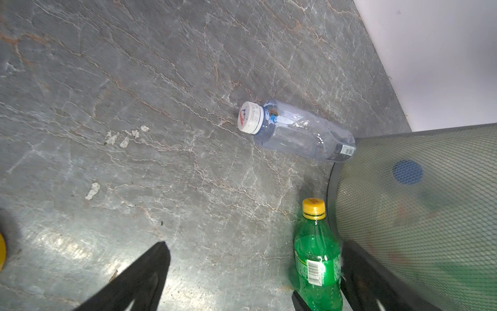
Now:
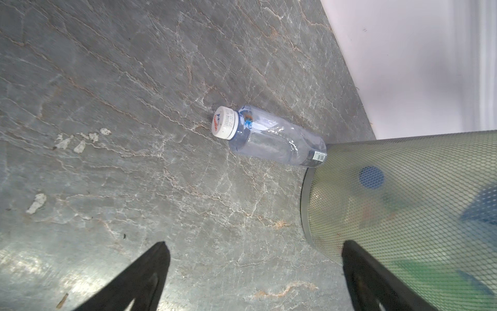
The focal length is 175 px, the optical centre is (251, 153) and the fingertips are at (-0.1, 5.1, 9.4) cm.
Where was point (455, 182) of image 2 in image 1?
out of view
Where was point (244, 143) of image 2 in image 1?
[269, 138]
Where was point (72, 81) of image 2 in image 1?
[117, 84]
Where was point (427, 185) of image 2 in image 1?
[477, 180]
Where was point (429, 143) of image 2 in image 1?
[480, 132]
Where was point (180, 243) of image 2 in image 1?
[209, 232]
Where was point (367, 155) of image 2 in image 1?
[402, 148]
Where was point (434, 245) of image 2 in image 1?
[486, 247]
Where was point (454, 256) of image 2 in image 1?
out of view
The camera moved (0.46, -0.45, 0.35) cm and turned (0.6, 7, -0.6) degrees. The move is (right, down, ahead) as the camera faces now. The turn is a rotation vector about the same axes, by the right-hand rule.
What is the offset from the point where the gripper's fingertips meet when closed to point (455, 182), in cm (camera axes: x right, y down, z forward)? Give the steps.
Match in image 1: out of view, so can't triangulate
Depth ≈ 18.0 cm
Right of the camera ≈ 21.0 cm
Down from the camera ≈ 2.8 cm
Offset = (right, down, depth) - fingertips = (21.0, 2.8, 18.0) - (-0.1, 5.1, 9.4) = (21.1, -2.3, 8.6) cm
Between the fingers? no
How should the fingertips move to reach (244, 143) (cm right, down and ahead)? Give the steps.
Match in image 1: (269, 138)
Lens distortion: small
Corrected for the turn = (269, 138) rotated by (-0.6, -7, 0.6) degrees = (248, 140)
Parallax in x = 248 - 244 = 4 px, too small to triangulate
Depth ≈ 19.3 cm
Right of the camera = (x - centre x) · depth / focal length = (244 - 251) · 19.3 / 175 = -0.8 cm
Down from the camera = (y - centre y) · depth / focal length = (143 - 153) · 19.3 / 175 = -1.1 cm
Offset = (right, down, depth) - fingertips = (-0.8, -1.1, 19.3) - (-0.1, 5.1, 9.4) = (-0.7, -6.2, 9.9) cm
Between the fingers? no
